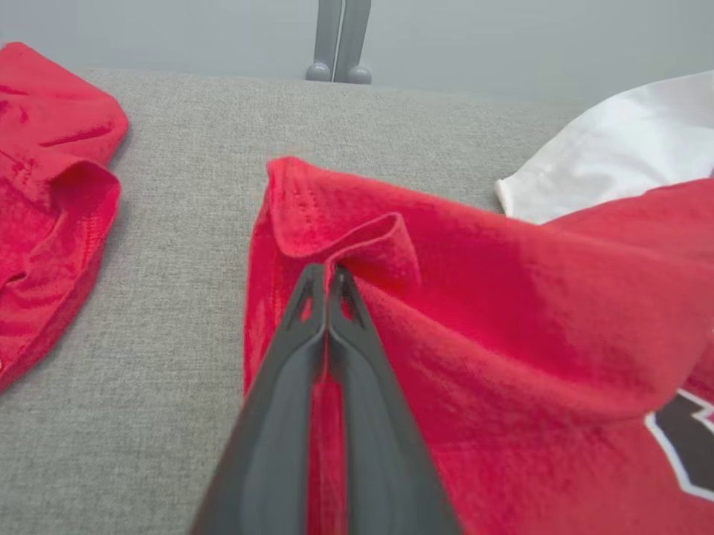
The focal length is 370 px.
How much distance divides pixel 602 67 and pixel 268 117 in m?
0.656

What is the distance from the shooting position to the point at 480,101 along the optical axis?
1.001ft

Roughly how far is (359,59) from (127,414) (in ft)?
1.924

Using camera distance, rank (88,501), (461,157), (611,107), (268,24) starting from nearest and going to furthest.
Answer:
1. (88,501)
2. (611,107)
3. (461,157)
4. (268,24)

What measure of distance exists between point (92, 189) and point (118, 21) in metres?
0.483

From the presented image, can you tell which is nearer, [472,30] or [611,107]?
[611,107]

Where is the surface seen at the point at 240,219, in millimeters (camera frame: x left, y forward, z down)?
(59, 179, -25)

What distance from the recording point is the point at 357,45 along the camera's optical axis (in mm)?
543

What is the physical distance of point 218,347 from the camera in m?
0.142

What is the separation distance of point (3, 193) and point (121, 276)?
0.061m

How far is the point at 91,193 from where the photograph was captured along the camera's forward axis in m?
0.154

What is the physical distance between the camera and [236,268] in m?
0.163

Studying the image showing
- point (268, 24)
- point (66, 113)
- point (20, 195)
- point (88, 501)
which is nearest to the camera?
point (88, 501)

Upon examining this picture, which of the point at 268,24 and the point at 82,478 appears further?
the point at 268,24

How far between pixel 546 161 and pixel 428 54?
0.456m

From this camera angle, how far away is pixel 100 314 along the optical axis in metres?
0.139

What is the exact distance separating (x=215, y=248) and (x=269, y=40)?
0.482 metres

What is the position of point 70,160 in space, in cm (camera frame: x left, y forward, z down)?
(12.2, 13.8, -4.6)

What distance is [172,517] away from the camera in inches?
4.36

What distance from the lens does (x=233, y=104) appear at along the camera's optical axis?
243 mm

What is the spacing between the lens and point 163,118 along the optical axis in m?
0.220

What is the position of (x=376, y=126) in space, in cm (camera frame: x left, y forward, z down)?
(-1.4, 25.3, -9.9)

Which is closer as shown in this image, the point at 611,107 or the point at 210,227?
the point at 210,227
